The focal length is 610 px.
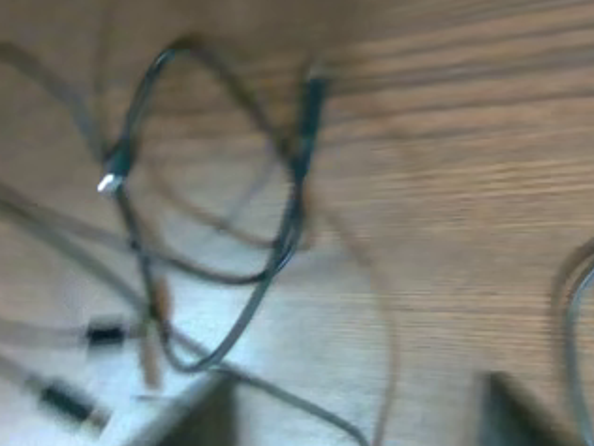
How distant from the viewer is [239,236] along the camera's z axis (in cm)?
28.0

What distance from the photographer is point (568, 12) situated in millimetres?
173

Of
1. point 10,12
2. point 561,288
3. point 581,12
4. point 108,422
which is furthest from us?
point 108,422

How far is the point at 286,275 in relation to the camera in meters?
0.272

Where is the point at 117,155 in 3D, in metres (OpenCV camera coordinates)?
(-0.086, -0.034, 0.307)

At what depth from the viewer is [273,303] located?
11.10 inches

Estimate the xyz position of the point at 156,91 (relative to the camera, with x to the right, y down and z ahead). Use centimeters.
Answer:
(-6.2, -6.0, 27.9)

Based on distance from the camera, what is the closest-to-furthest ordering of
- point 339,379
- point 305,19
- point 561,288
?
point 561,288 < point 305,19 < point 339,379

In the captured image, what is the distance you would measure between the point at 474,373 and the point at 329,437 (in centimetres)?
8.7

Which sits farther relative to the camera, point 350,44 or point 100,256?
point 100,256

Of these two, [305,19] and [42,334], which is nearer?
[305,19]

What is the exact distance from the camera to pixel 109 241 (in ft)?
1.091

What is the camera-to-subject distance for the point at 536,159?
194mm

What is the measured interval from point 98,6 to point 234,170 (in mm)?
100

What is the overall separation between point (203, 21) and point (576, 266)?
173mm

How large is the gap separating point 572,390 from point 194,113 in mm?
189

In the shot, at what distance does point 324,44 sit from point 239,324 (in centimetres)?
14.1

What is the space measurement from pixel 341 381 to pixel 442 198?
4.02 inches

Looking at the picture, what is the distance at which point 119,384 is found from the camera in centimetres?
37.0

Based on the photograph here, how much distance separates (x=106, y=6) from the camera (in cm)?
28.0

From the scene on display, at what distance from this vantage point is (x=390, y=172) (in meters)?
0.226

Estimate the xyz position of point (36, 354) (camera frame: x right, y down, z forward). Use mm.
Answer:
(-161, 81, 409)

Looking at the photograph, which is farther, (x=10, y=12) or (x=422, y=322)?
(x=10, y=12)
